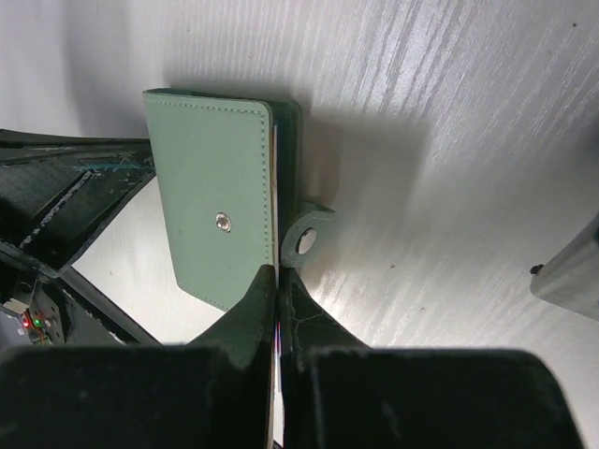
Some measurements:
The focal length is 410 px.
Camera distance of the spot at pixel <375, 328>? (in cm) Leave out the unit. Answer: 17.9
Give me the depth of the spot at pixel <211, 191>. (in cm) Leave out the unit. Answer: 17.1
Camera distance of the spot at pixel <66, 138>? (in cm) Leave out the unit. Answer: 19.0
Tell me the distance from the viewpoint to the spot at pixel <575, 103>. (in cm) Leave out the unit. Answer: 11.0
In three-dimensional space, how far apart are the spot at pixel <143, 243> and the spot at pixel <211, 191>? (in cm) Leave out the unit. Answer: 11.5
For this photo, is the spot at pixel <22, 299> or the spot at pixel <506, 227> closer to the camera? Answer: spot at pixel <506, 227>
Camera-to-spot at pixel <143, 243> range? (in cm) Leave out the unit. Answer: 26.1
Estimate how far the spot at pixel <22, 299> lies from the spot at pixel <575, 103> in the physical scene. (in cm) Leave out the unit. Answer: 22.6
